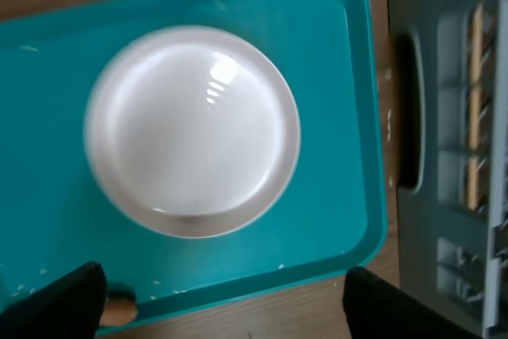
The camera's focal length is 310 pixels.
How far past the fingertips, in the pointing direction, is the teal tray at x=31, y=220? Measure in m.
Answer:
Around 0.172 m to go.
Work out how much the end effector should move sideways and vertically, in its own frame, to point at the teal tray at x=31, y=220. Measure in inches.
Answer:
Move the gripper 7.4 in left and 4.0 in down.
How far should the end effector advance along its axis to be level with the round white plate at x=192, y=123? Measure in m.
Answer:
Estimated 0.201 m.
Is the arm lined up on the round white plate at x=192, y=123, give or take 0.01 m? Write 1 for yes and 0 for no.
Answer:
0
